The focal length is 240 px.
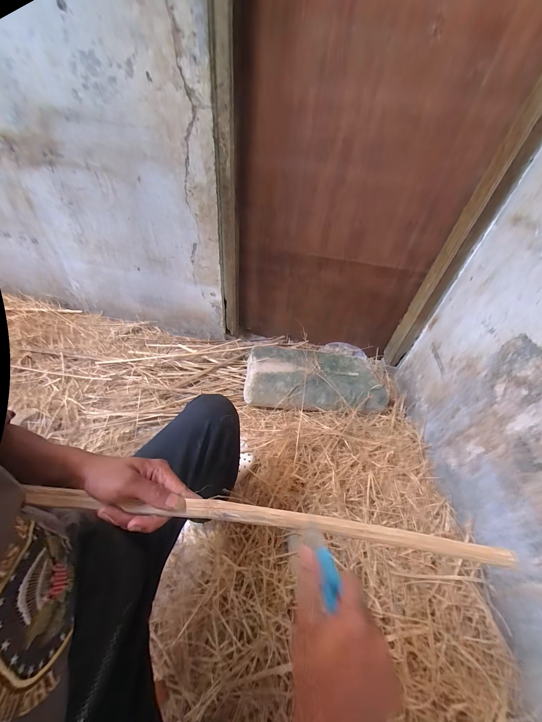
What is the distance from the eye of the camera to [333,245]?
1.011 m

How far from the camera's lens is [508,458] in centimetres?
57.8

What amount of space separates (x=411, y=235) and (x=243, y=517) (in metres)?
1.098

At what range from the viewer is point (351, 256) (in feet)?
3.369

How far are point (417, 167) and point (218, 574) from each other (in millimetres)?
1425

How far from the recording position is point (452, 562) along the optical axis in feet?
1.923

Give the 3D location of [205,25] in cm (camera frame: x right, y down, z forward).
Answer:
(-18.3, -93.3, 67.7)

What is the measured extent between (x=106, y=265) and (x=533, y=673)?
1803mm

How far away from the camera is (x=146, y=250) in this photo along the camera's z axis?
1.087 m

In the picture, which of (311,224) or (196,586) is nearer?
(196,586)

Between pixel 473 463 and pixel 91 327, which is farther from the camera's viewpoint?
pixel 91 327

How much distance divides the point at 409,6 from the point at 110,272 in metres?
1.365

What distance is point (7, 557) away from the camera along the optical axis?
0.736 ft

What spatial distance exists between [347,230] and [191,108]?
0.644m

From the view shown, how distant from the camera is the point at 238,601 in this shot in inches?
23.51

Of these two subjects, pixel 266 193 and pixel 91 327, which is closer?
pixel 266 193

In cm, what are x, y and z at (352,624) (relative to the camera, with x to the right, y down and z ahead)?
(7.2, 23.3, 21.5)

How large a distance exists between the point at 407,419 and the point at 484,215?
2.520 feet

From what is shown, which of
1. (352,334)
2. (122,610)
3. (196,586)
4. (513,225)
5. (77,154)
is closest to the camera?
(122,610)

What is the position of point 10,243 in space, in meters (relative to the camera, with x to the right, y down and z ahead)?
(-1.289, -0.582, 1.207)

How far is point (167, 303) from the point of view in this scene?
4.150 feet

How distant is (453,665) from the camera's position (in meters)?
0.477

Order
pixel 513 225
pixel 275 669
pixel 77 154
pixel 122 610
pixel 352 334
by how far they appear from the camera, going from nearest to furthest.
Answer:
pixel 122 610
pixel 275 669
pixel 513 225
pixel 77 154
pixel 352 334
